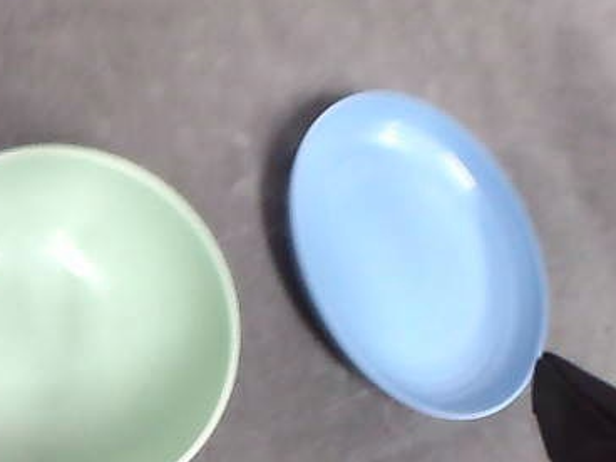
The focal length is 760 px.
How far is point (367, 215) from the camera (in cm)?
46.2
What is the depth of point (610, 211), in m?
0.626
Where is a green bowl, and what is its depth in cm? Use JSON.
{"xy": [56, 270], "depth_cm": 33.9}
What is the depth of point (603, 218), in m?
0.617
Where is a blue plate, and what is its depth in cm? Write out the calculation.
Location: (417, 250)
Edge pixels: (341, 100), (496, 410)
Apparent size = √((496 − 341)² + (410 − 100)²) = 347 px
Actual size ≈ 20.0 cm
Distance = focal length × actual size ÷ apparent size = 760 × 20.0 ÷ 347 = 43.8 cm
